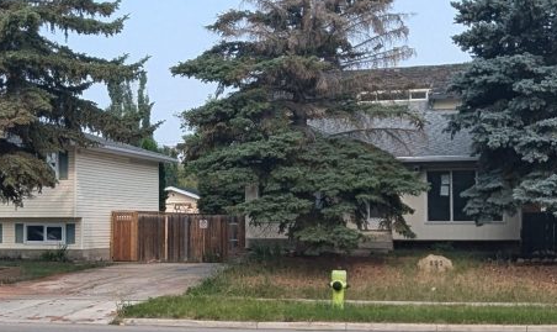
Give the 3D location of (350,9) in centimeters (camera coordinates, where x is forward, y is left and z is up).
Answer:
(2346, -177, 384)

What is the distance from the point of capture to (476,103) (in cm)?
2535

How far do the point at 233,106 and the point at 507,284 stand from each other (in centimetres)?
766

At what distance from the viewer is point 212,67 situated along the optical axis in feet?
75.3

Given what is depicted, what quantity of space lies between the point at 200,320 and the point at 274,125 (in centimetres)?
637

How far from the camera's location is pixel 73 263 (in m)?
30.8

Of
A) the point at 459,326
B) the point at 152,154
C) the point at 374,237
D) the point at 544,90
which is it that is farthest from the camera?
the point at 152,154

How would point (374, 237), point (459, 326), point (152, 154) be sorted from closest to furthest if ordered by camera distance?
point (459, 326) → point (374, 237) → point (152, 154)

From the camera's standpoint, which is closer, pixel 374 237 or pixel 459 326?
pixel 459 326

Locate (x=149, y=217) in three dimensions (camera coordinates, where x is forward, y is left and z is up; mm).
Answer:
(33574, 4545, -1826)

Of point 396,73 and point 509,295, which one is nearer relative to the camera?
point 509,295

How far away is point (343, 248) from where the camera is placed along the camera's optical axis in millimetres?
22244

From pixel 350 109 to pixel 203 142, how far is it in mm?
3755

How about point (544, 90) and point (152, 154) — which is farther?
point (152, 154)

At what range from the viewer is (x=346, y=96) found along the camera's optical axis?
23971 mm

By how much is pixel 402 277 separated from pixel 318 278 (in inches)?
79.3

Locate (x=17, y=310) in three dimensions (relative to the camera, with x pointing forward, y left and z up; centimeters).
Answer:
(2015, 553, -306)

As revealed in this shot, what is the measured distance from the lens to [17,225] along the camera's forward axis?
1362 inches

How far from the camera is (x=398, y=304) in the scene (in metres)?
19.1

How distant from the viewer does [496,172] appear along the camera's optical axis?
79.7 feet

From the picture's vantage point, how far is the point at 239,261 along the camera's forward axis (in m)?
28.5

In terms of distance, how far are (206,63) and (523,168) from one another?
8331 mm

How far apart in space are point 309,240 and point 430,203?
30.4 ft
